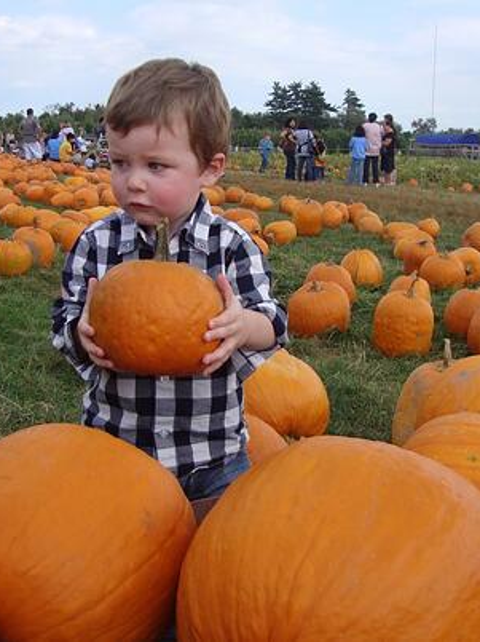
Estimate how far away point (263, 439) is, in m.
2.691
